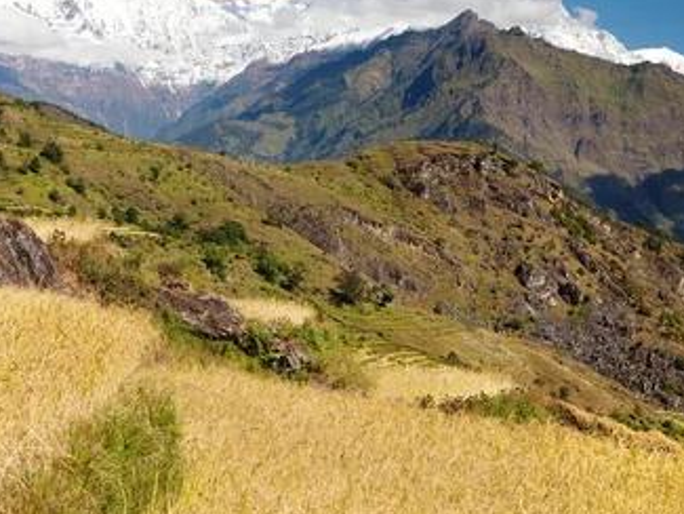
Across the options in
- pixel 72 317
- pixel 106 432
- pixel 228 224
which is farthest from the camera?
pixel 228 224

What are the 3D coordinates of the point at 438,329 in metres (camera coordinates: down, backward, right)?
(4.40, -42.05, 5.69)

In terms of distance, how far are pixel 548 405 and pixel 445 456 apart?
8823mm

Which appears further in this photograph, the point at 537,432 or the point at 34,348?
the point at 537,432

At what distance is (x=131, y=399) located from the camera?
8.09 m

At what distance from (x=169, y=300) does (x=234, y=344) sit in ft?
8.46

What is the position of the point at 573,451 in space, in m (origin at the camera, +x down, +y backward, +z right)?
(2.86, -10.39, 3.35)

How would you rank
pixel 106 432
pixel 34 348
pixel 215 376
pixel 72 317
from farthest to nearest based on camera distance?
pixel 215 376, pixel 72 317, pixel 34 348, pixel 106 432

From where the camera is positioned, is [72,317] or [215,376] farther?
[215,376]

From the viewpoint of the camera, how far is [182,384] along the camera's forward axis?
11.4 meters

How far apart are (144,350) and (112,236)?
13208mm

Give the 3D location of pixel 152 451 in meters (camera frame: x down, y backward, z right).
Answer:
(1.87, -6.48, -1.82)

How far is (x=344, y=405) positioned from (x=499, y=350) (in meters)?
38.0

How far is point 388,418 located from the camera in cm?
1167

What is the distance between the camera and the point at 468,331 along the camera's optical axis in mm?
48587

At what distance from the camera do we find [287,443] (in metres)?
8.22

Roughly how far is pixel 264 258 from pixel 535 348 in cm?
3374

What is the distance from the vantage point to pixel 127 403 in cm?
788

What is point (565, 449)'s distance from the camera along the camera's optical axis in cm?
1057

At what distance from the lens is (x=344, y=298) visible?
54.5 m

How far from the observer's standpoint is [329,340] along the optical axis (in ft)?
83.8

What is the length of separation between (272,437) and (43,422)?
3.61 metres
